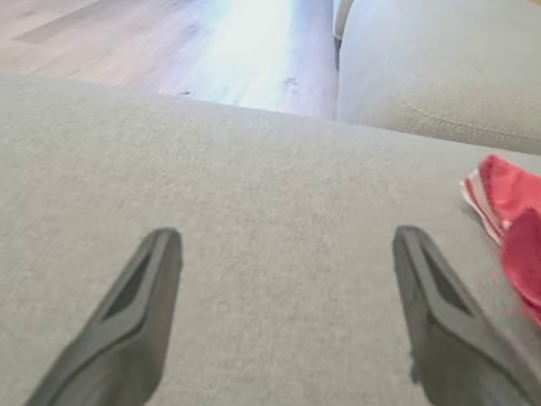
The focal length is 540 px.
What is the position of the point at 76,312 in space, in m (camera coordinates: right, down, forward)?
(-0.080, 0.045, 0.223)

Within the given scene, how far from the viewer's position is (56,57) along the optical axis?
5.021 ft

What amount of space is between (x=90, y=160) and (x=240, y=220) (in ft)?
0.35

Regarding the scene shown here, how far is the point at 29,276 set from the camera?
9.32 inches

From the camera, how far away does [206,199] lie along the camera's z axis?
306mm

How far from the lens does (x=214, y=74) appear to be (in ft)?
5.33

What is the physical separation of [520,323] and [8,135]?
318 millimetres

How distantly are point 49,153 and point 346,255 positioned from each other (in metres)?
0.19

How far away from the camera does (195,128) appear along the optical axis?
1.310 ft

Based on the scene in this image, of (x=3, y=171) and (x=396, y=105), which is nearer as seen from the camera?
(x=3, y=171)

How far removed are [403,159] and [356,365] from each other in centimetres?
21.3

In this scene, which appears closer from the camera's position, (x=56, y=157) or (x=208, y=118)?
(x=56, y=157)

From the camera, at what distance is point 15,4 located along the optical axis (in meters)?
1.93

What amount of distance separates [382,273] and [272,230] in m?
0.06

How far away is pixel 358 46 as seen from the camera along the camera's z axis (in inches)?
42.49

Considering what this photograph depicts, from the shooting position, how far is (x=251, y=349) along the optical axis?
0.715ft

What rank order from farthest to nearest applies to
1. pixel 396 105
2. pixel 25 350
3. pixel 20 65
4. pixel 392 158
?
1. pixel 20 65
2. pixel 396 105
3. pixel 392 158
4. pixel 25 350

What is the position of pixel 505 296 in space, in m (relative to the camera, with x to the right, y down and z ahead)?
(0.117, 0.046, 0.265)

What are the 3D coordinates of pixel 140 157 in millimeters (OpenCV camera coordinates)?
(-82, -29, 343)

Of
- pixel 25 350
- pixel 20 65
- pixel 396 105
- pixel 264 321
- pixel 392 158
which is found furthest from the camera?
pixel 20 65

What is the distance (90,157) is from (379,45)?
684 millimetres

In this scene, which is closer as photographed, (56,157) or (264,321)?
(264,321)

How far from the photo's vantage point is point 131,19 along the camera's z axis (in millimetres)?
1986
